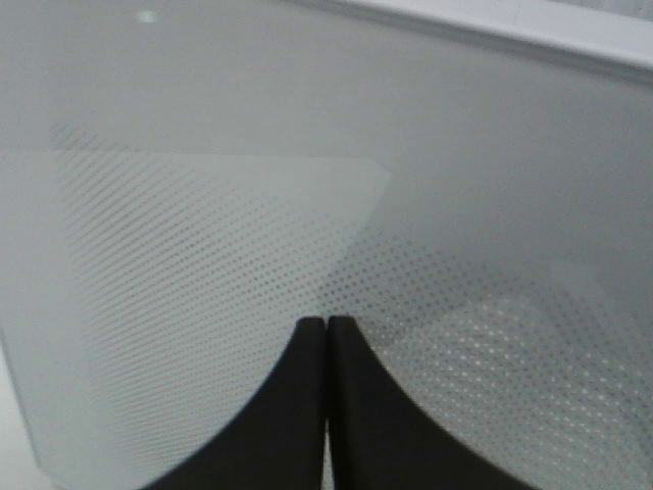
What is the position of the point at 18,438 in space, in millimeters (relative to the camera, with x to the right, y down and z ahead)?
(-169, 119, 281)

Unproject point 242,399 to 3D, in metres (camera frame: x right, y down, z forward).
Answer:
(-0.027, 0.058, 0.165)

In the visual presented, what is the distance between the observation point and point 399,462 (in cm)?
6.4

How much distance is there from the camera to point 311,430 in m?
0.074

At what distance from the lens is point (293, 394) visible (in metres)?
0.083

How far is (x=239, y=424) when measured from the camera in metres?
0.075

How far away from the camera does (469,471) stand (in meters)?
0.062

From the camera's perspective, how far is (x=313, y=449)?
69 millimetres

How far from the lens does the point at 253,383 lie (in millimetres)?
160

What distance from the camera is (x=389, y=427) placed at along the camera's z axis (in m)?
0.074

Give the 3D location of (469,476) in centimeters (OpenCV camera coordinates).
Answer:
(1.7, 3.0, 6.1)

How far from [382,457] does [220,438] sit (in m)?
0.023

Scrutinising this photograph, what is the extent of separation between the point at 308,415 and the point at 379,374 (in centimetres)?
1.7

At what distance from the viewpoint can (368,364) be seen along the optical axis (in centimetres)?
9.3

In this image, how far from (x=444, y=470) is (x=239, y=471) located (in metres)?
0.025
